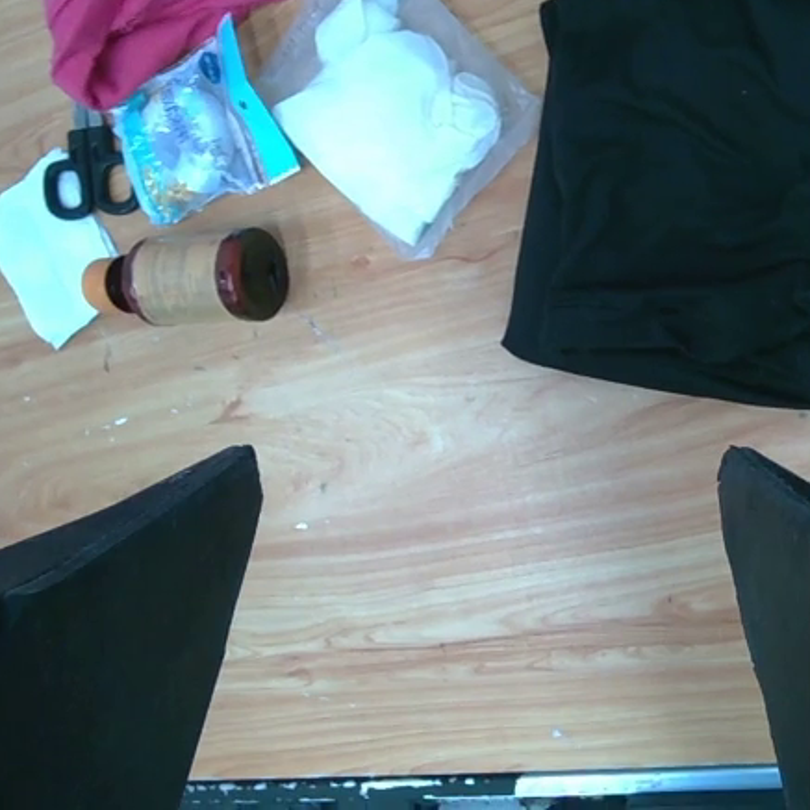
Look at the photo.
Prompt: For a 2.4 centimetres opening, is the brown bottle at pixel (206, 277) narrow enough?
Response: No

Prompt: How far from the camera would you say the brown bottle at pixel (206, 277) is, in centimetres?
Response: 36.4

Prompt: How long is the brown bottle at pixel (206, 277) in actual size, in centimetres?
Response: 10.5

